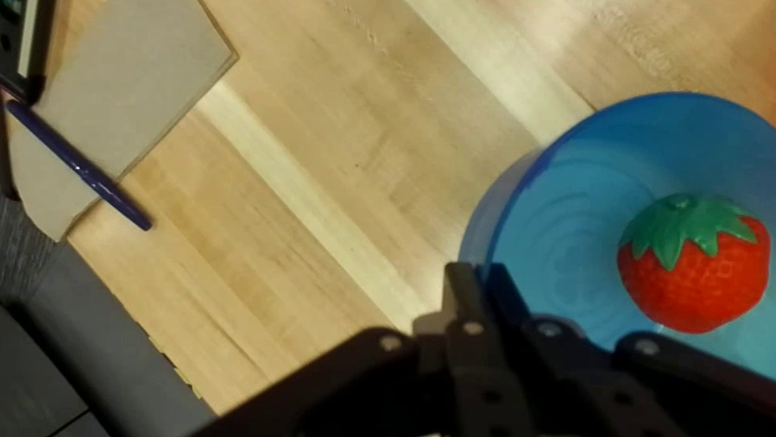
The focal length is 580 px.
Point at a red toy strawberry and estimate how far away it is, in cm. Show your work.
Location: (698, 287)
Edge pixels: (687, 333), (700, 194)
Size in pixels = sqrt((700 - 687)**2 + (333 - 194)**2) = 140 px
True size ~ 4.5 cm
Depth = focal length * true size / size in pixels = 580 * 4.5 / 140 = 18.6 cm
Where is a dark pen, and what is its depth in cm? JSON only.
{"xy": [79, 165], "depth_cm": 40.7}
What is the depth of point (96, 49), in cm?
37.3
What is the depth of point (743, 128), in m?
0.17
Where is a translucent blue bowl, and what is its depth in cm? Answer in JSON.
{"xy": [690, 125], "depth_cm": 17.8}
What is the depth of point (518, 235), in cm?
20.1
